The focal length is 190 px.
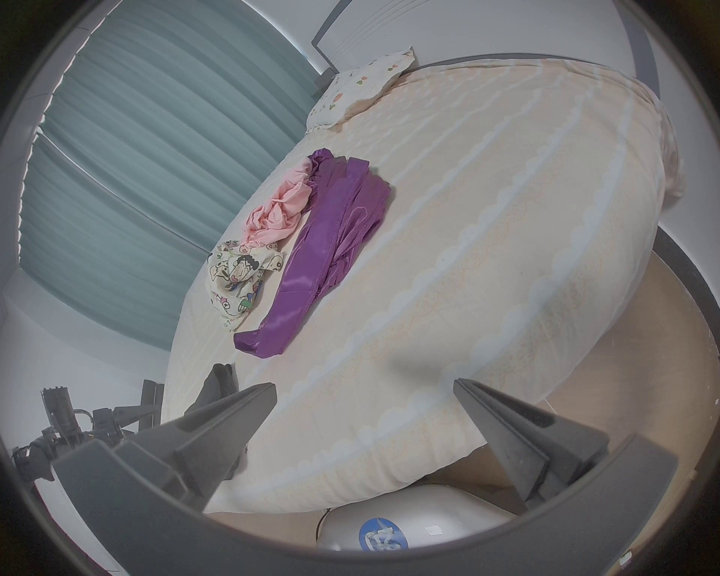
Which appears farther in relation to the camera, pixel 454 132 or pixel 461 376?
pixel 454 132

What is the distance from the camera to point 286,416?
0.19 meters

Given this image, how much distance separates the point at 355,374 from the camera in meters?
0.16

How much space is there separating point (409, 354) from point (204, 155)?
1.79 meters

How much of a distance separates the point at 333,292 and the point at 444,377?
0.15 m

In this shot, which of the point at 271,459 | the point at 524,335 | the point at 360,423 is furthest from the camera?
the point at 271,459

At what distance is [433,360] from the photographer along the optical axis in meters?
0.13

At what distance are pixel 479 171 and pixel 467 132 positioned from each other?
0.10 metres

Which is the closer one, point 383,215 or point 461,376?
point 461,376

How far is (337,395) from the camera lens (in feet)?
0.54

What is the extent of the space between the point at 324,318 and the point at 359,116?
0.68 m

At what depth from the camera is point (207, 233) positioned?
137.4cm

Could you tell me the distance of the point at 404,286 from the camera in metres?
0.17

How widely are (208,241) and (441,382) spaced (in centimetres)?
194.7

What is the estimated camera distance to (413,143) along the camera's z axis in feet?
0.89

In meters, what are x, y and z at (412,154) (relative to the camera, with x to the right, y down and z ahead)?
(0.081, -0.207, 0.259)

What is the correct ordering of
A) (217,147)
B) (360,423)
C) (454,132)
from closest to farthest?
(360,423)
(454,132)
(217,147)

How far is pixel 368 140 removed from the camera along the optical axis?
0.38 meters

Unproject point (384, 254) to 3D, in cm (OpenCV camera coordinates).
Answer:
(2.6, -3.7, 20.5)

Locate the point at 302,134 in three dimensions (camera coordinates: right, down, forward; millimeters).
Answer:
(-449, -1200, 1242)

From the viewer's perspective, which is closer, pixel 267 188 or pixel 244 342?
pixel 244 342

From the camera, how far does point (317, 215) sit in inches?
9.62

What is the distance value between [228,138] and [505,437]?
1809 mm
